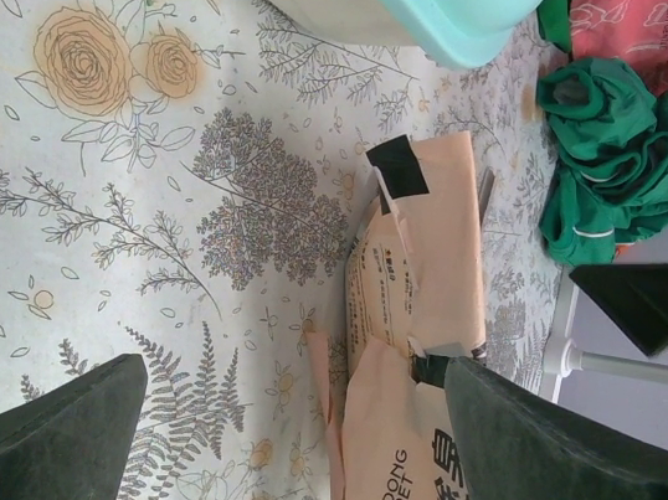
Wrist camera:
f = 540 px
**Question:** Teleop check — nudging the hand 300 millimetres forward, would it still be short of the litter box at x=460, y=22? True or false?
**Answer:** False

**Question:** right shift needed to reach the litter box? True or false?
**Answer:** True

